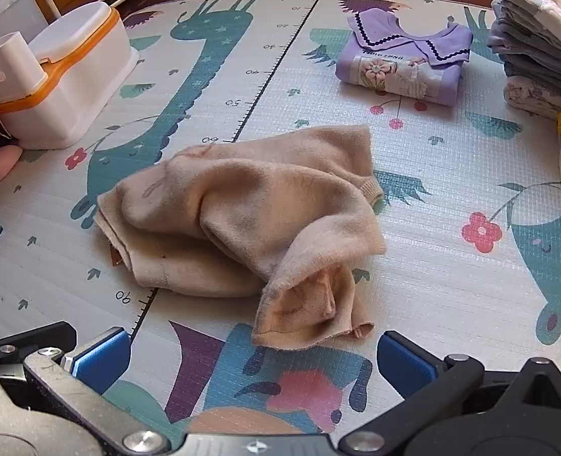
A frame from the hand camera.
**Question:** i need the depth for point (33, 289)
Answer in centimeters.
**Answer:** 55.0cm.

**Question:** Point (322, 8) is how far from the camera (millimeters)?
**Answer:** 846mm.

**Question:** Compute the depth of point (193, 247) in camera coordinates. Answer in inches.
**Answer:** 19.3in.

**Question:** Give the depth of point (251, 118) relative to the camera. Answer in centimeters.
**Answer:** 65.3cm.

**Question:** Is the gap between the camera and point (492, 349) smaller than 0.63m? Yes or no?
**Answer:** Yes.

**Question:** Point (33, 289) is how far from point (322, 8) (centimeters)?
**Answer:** 91.1cm.

